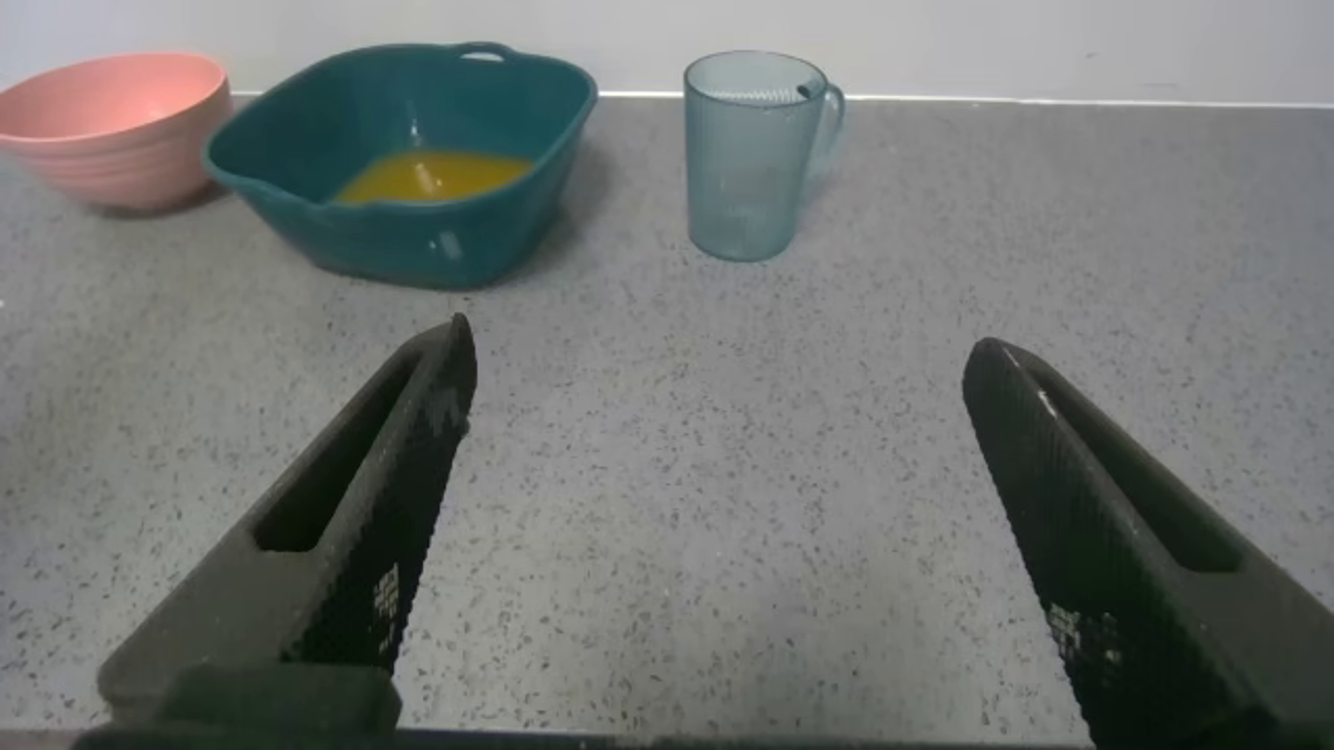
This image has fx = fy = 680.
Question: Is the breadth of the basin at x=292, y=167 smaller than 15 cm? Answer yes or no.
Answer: no

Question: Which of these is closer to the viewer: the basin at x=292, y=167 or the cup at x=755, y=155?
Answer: cup

